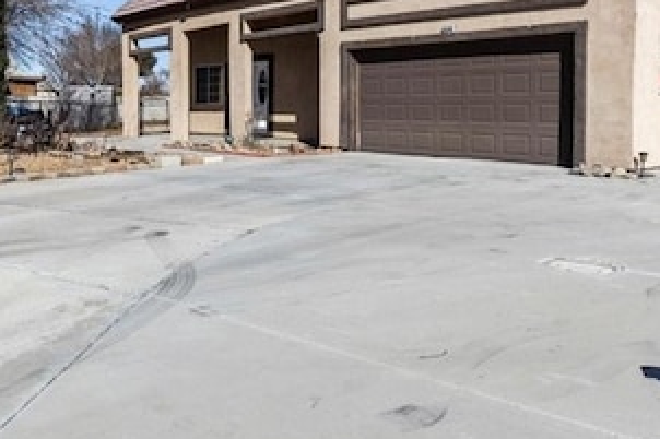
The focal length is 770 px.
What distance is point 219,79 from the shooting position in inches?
867

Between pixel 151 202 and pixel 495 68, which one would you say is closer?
pixel 151 202

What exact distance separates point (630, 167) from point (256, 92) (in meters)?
10.8

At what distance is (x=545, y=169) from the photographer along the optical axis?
42.8 ft

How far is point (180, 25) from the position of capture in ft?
68.9

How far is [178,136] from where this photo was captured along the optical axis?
72.6 feet

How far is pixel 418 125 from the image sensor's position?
15.3m

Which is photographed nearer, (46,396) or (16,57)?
(46,396)

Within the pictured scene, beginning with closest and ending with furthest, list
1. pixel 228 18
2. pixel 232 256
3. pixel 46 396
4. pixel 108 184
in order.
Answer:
1. pixel 46 396
2. pixel 232 256
3. pixel 108 184
4. pixel 228 18

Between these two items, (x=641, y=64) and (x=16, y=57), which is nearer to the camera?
(x=641, y=64)

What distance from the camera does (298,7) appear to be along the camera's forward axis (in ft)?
56.5

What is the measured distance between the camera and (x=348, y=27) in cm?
1605

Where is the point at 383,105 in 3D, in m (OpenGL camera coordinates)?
(1.09, 2.40, -15.91)

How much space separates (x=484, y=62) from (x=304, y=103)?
6535 millimetres

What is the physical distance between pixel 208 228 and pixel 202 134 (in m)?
15.0

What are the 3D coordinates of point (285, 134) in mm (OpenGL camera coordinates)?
(-1210, 2295, -20171)

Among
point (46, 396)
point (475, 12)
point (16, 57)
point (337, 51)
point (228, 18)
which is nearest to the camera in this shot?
point (46, 396)

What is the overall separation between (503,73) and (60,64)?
2688 cm

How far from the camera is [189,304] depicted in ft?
17.3

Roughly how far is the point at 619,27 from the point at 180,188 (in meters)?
7.23

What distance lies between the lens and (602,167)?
12.4 m

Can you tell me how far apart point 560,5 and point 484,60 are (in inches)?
71.6

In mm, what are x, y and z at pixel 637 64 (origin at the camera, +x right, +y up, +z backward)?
(4720, 2438, -12095)
